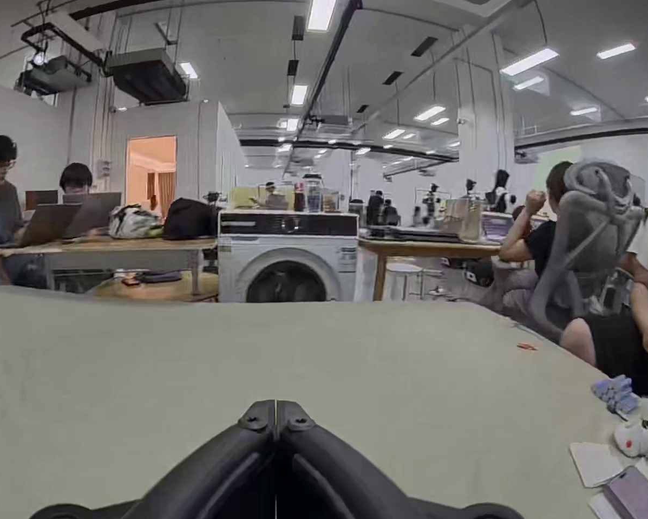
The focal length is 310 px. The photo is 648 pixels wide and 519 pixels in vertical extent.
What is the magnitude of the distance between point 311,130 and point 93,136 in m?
5.427

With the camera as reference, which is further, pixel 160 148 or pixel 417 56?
pixel 417 56

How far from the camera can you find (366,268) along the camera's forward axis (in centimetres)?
139.8

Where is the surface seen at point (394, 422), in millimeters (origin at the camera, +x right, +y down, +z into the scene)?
(108, 229, 394)

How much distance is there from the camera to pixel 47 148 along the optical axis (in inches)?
146.99

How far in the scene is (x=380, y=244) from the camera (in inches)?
50.86

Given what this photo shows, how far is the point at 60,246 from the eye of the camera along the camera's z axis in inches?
35.32

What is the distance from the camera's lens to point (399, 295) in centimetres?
239.3

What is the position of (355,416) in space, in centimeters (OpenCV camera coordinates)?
(5.1, 22.4, 40.7)

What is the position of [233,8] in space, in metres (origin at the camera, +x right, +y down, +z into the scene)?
(-1.584, -5.121, 4.703)

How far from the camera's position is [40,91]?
341.3 centimetres

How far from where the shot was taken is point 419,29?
5.527 meters

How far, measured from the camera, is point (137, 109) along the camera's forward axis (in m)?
4.960

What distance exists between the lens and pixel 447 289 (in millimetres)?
3551

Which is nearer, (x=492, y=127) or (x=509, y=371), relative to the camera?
(x=509, y=371)

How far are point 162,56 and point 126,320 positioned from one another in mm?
5022

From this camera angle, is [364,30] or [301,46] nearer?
[364,30]

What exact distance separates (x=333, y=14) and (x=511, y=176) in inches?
187.09

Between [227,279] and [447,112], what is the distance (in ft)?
24.515

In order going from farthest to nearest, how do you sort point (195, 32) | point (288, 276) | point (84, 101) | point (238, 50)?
point (238, 50) → point (195, 32) → point (84, 101) → point (288, 276)

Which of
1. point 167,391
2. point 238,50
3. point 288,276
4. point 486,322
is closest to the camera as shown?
point 167,391

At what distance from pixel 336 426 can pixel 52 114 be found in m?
6.634

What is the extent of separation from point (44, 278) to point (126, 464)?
4.546ft
